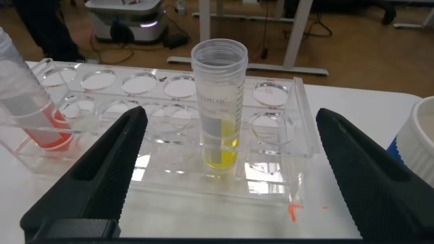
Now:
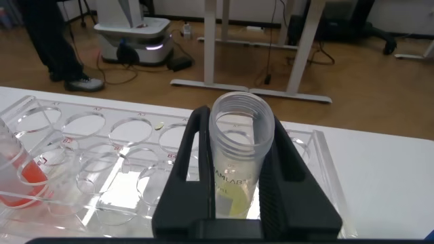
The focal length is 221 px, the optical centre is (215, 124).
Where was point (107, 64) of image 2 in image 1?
[101, 43]
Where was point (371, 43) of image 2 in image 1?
[370, 12]
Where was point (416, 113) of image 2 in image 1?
[411, 83]
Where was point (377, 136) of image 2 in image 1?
[358, 91]
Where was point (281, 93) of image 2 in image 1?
[277, 67]
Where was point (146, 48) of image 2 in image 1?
[141, 25]
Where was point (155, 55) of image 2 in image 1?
[150, 32]
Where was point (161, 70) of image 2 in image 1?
[156, 48]
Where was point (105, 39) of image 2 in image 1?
[97, 17]
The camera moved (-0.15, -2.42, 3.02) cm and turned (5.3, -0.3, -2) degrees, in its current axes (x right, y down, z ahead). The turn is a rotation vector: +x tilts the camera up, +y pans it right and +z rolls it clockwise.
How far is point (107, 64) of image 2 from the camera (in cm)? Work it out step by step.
Same point in image 1: (101, 43)
Lens distortion: small
Without the rotation = (101, 43) rotated by (-5.3, 0.3, 2) degrees = (108, 62)
Shift in y = 62 - 64 = -2 px, too small to triangulate
Depth by eye ≈ 190.9 cm
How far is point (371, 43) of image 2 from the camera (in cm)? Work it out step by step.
Same point in image 1: (370, 12)
Lens distortion: small
Without the rotation = (370, 12) rotated by (-5.3, 0.3, 2) degrees = (369, 41)
Shift in x = 369 - 371 = -2 px, too small to triangulate
Depth by eye ≈ 251.3 cm
